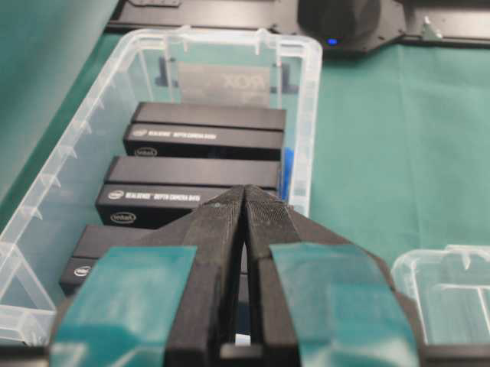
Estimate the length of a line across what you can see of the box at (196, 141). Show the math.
True span ≈ 13.5 cm
Edge pixels: (123, 139), (282, 144)
Span in pixels = √((282 − 123)² + (144 − 139)²) = 159 px
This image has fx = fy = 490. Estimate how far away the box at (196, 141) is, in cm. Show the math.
Depth = focal length × true span / span in pixels = 490 × 13.5 / 159 = 41.6 cm
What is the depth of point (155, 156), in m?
0.43
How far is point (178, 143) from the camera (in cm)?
41.4
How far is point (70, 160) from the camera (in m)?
0.35
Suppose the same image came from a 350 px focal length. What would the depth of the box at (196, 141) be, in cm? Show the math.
Depth = focal length × true span / span in pixels = 350 × 13.5 / 159 = 29.7 cm
